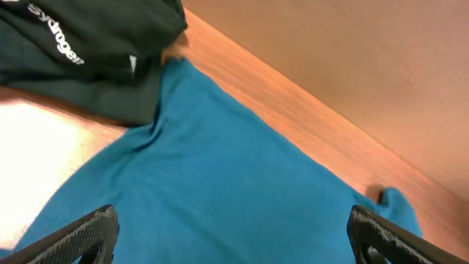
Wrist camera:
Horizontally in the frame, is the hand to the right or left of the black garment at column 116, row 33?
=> right
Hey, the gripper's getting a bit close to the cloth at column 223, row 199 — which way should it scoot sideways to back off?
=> right
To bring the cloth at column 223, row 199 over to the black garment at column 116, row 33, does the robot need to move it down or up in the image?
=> up
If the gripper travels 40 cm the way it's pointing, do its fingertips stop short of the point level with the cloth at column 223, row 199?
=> no
